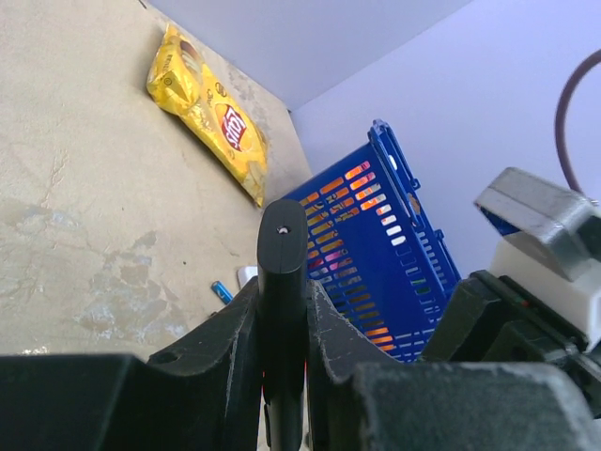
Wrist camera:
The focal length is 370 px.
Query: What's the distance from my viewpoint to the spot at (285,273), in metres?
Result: About 0.09 metres
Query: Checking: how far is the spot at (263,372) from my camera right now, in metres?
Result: About 0.12 metres
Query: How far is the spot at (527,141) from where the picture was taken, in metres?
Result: About 0.73 metres
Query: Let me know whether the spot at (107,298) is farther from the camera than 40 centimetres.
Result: No
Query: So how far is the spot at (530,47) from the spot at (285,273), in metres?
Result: About 0.88 metres
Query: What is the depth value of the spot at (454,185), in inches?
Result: About 31 inches
